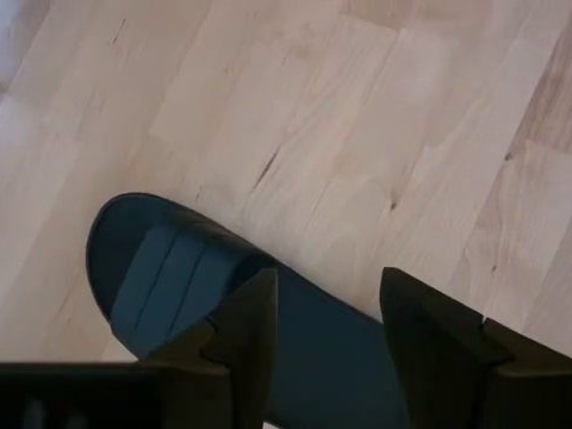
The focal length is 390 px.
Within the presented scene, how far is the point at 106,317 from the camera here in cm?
24.9

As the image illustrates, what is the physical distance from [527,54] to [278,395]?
0.256m

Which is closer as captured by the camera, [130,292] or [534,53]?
[130,292]

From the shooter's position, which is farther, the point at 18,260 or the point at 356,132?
the point at 18,260

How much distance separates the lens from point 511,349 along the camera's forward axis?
6.0 centimetres

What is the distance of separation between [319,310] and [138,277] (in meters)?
0.104

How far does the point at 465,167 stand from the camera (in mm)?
239

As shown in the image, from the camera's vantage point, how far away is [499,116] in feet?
0.786

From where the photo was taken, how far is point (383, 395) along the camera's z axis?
0.202 m

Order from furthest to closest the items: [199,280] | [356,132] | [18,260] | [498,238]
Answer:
[18,260], [356,132], [498,238], [199,280]

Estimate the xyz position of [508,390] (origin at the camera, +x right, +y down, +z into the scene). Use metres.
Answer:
(0.029, 0.023, 0.049)

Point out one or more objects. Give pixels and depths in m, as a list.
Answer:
- black slide [175, 274]: 0.207 m

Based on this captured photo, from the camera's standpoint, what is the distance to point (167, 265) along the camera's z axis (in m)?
0.211

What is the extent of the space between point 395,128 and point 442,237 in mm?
76

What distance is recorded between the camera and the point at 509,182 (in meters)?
0.233

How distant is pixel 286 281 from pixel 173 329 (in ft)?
0.220

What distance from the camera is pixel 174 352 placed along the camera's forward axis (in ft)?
0.198

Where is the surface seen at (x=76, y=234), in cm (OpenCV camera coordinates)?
(-15.7, 1.5, 28.7)
